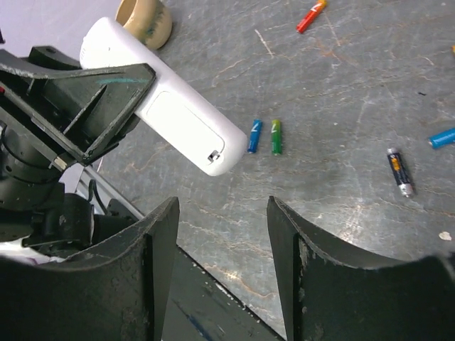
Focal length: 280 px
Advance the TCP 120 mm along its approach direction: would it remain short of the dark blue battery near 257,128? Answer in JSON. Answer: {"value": true}
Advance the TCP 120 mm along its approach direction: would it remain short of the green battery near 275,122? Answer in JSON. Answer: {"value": true}
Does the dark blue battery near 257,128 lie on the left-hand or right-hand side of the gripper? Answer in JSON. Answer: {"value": "right"}
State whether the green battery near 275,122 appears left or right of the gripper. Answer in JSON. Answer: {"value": "right"}
